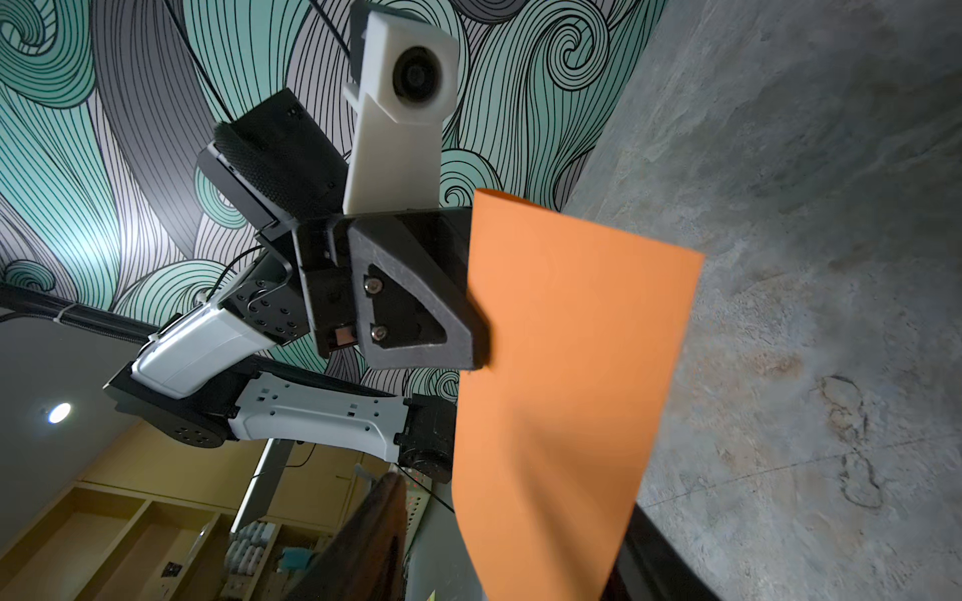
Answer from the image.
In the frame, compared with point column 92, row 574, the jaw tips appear higher.
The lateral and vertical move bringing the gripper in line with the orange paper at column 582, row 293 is 1 in right and 2 in up.
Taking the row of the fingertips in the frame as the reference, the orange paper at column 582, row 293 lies above it.
